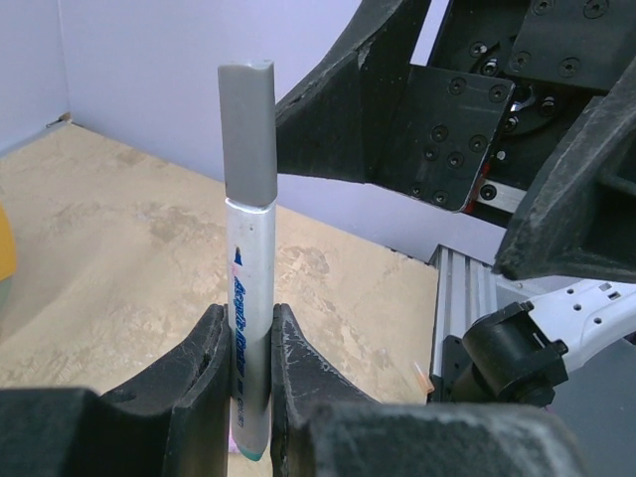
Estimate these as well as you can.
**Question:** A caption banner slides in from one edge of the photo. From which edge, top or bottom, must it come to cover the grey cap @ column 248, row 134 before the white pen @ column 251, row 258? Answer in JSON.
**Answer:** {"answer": "top"}

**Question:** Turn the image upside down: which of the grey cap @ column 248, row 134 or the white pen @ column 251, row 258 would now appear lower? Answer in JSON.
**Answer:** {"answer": "the grey cap"}

